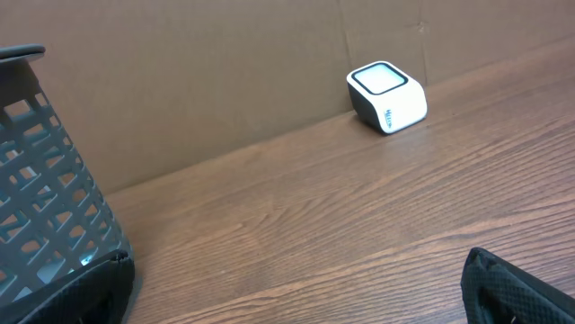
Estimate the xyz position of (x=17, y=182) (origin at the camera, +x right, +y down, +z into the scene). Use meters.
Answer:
(-0.215, 0.015, 0.228)

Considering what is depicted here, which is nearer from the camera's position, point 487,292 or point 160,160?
point 487,292

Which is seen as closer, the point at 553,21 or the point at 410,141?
the point at 410,141

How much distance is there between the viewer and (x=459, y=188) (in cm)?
33.6

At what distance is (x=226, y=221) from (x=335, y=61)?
1.211 ft

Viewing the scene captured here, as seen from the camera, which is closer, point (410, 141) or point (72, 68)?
point (410, 141)

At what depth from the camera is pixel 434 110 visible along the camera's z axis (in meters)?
0.508

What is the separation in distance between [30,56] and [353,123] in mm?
466

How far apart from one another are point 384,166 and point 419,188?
7.1 centimetres

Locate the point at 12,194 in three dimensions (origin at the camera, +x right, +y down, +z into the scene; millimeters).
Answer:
(-210, 24, 219)

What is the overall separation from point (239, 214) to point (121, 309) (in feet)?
1.115

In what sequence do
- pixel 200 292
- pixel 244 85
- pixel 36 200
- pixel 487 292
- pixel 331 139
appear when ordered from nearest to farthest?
pixel 487 292
pixel 36 200
pixel 200 292
pixel 331 139
pixel 244 85

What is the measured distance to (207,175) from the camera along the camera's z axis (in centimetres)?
57.0

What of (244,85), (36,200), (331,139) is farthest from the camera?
(244,85)

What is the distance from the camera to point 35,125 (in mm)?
256

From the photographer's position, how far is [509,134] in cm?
38.9

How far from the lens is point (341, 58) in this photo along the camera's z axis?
0.571 metres

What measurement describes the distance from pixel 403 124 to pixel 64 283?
0.486 metres

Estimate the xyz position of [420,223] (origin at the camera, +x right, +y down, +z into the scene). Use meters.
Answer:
(0.140, 0.065, 0.311)

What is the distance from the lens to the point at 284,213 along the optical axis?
1.301 ft

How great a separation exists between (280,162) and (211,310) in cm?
27.6

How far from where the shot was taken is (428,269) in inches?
10.43

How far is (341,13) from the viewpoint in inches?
21.00
